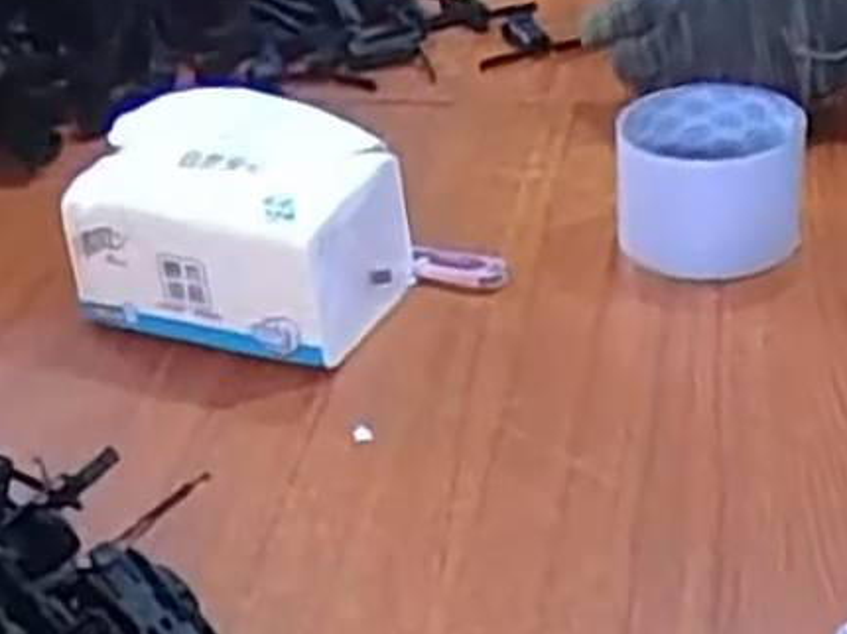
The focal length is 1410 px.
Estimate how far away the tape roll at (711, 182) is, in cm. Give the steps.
Edges: (711, 82), (711, 280)
Actual span: about 9.5 cm
Apparent span = 280 - 82 = 198 px
Distance = focal length * actual span / apparent span = 1410 * 9.5 / 198 = 67.7 cm
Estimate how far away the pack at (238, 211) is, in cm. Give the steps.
Edges: (62, 228), (409, 228)
Actual span: about 16.1 cm
Apparent span = 409 - 62 = 347 px
Distance = focal length * actual span / apparent span = 1410 * 16.1 / 347 = 65.4 cm
